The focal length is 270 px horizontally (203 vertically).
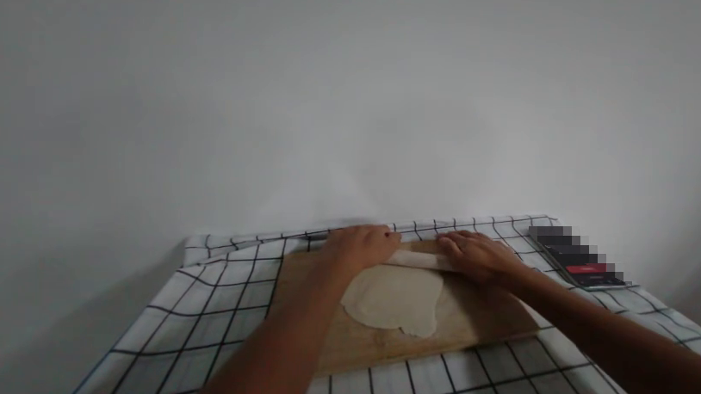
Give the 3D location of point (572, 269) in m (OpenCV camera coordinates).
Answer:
(0.336, 0.147, 0.373)

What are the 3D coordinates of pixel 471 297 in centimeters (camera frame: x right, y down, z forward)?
(15.4, 17.0, 34.0)

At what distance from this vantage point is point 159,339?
0.35 metres

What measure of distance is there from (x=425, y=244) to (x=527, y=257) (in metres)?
0.17

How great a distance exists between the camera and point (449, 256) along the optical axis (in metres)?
0.36

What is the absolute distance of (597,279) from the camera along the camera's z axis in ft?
1.15

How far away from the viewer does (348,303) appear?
35.2 cm

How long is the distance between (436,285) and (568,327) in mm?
150

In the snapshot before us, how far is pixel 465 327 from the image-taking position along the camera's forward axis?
0.989 ft

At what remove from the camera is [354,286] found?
37.1 cm

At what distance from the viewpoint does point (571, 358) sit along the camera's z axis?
0.27 metres

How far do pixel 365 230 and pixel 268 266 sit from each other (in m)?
0.16

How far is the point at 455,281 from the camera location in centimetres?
36.0

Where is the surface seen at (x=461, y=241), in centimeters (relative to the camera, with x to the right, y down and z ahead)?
(16.3, 8.5, 38.2)

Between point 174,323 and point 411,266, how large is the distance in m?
0.28

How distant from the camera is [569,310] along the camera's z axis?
24.9cm
